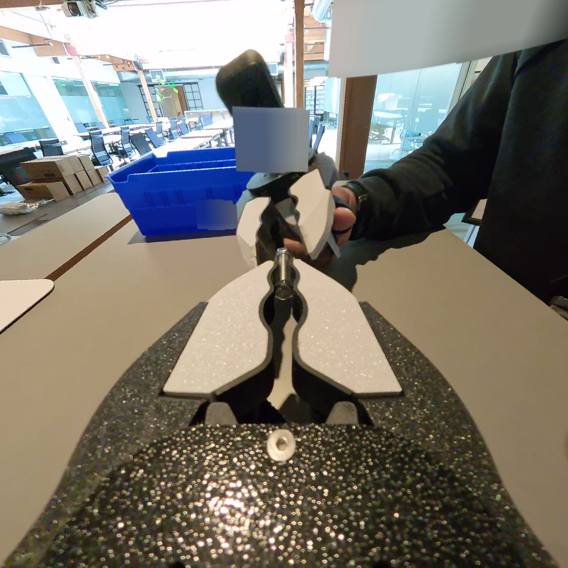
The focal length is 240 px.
The point at (232, 493) and the point at (152, 235) differ in depth, and the closer of them is the point at (232, 493).
The point at (8, 154) is at a depth of 2.12 metres.
The depth of the point at (101, 243) is 0.43 metres.
Looking through the camera, the point at (361, 379) is about 0.07 metres away.
